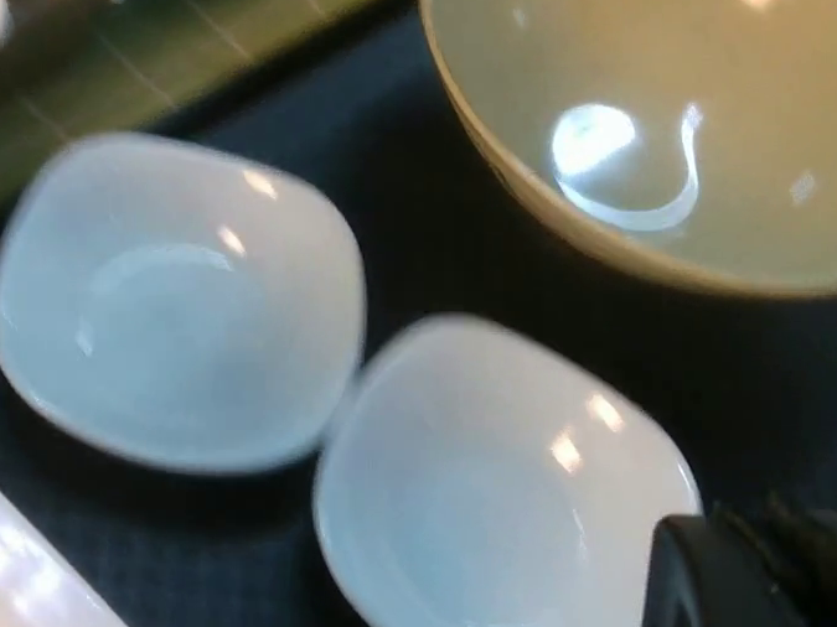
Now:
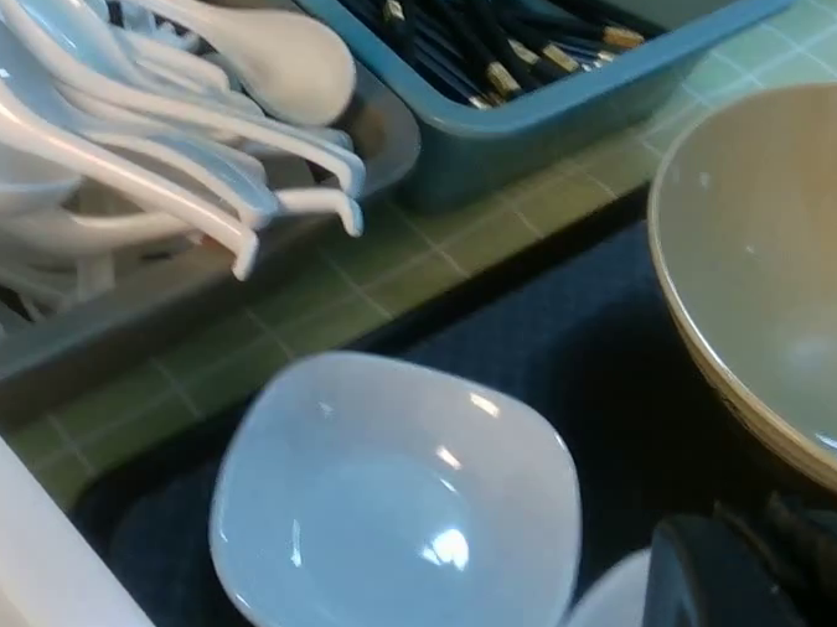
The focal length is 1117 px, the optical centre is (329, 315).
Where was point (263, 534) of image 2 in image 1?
[45, 324]
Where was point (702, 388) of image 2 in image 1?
[482, 165]
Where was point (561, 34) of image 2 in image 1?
out of view
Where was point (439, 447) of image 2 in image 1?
[222, 233]
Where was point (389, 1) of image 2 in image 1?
out of view
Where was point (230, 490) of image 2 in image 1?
[5, 281]
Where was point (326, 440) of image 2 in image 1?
[108, 229]
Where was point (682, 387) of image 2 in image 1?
[463, 164]
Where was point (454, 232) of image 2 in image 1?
[238, 15]
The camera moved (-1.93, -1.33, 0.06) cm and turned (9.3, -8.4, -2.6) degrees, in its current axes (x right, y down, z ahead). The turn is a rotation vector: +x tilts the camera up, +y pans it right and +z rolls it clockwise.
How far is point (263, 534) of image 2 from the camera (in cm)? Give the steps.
In image 1: (45, 324)
Lens distortion: small
With the camera's turn undone = (45, 324) rotated by (-9.3, 8.4, 2.6) degrees = (208, 496)
Parallax in x = 208 - 263 = -55 px
Pixels from centre = 208 - 329 = -121 px
Depth = (focal length * move right - pixels from centre * move ahead) / parallax = (1117 * (-1.93) - (-121) * 0.06) / (-55) = (-2155.81 - (-7.26)) / (-55) = -2148.55 / (-55) = 39.1 cm
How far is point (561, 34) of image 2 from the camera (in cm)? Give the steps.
In image 1: out of view, so can't triangulate
Estimated depth: about 59.8 cm
